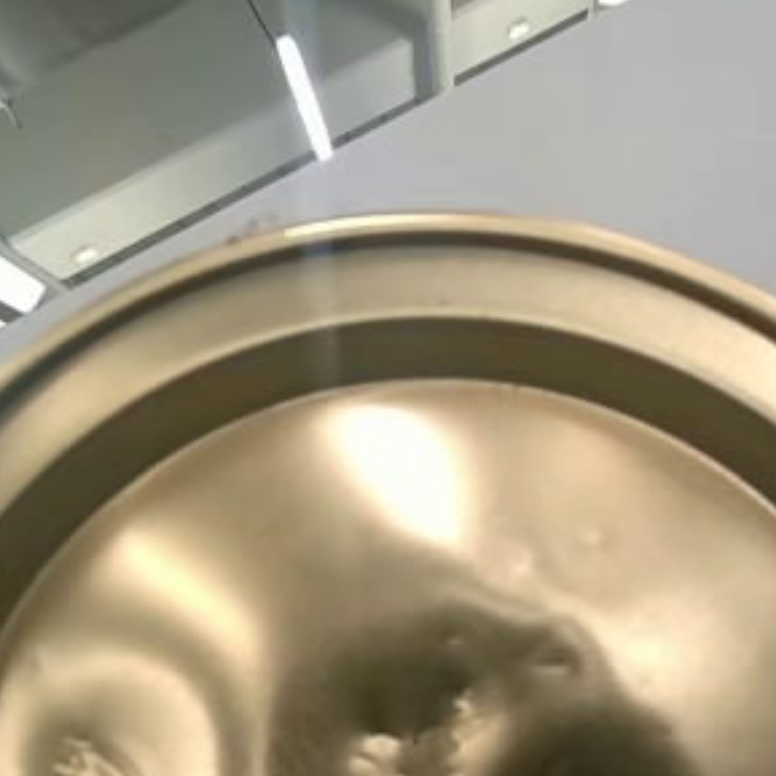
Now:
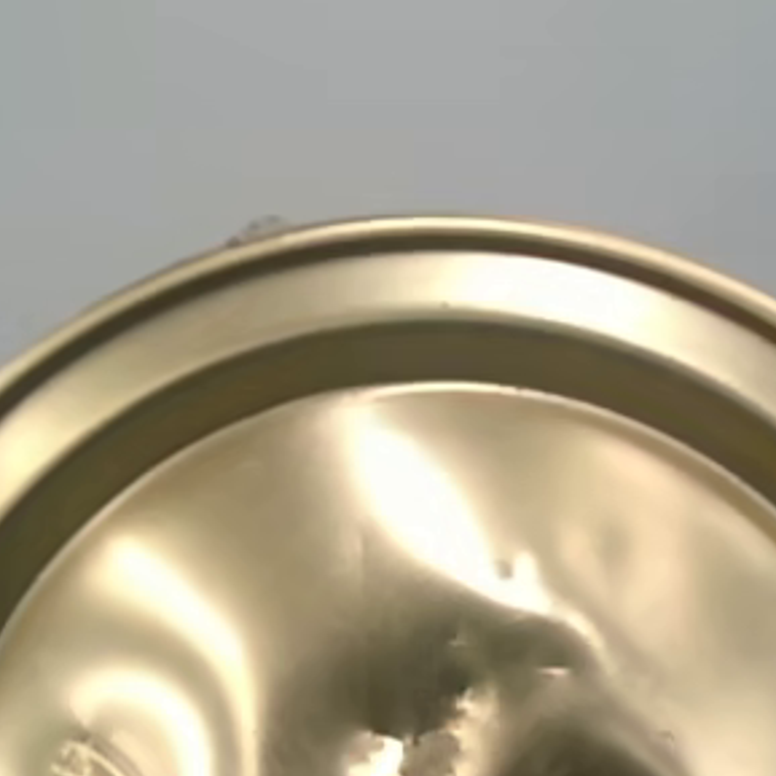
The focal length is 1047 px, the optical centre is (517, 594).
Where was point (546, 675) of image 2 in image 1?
moved
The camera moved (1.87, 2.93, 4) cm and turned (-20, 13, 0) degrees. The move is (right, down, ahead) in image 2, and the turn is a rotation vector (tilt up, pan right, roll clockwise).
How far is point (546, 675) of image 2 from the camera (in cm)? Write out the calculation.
In image 1: it moved, so can't triangulate
Depth by eye ≈ 13.7 cm
